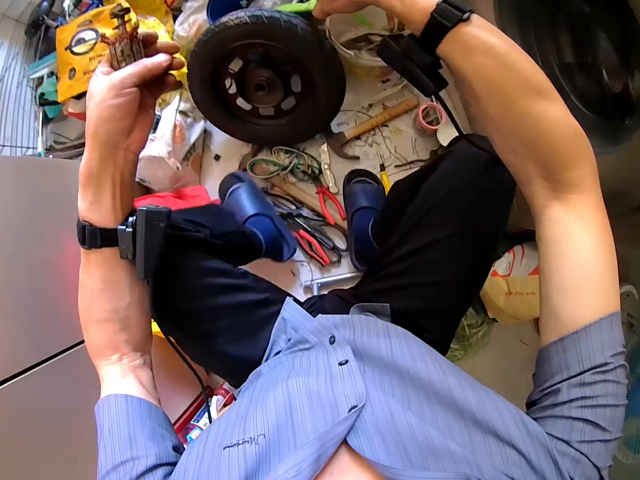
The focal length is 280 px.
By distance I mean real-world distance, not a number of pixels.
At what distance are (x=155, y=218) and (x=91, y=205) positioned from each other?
0.219 ft

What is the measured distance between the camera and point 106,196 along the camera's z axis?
197 millimetres

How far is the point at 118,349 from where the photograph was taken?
22.5 centimetres

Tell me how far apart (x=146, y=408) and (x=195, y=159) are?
0.755 m

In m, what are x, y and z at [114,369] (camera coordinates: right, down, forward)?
(-0.214, 0.140, 0.215)

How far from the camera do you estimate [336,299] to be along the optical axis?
471mm

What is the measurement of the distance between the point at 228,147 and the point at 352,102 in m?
0.402

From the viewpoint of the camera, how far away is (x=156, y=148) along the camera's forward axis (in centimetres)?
62.1

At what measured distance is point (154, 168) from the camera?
68.9cm

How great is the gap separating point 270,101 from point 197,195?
0.336 m

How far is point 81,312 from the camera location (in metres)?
0.211

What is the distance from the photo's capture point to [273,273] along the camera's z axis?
83.2 centimetres

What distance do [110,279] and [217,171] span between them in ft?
2.221

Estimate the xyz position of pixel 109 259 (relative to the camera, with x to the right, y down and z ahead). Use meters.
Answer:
(-0.194, 0.019, 0.207)

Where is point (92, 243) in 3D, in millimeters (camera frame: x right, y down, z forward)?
(-208, 4, 197)

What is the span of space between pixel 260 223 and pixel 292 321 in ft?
1.044

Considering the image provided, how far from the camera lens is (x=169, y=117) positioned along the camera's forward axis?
0.633 m

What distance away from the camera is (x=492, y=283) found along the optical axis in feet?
2.030
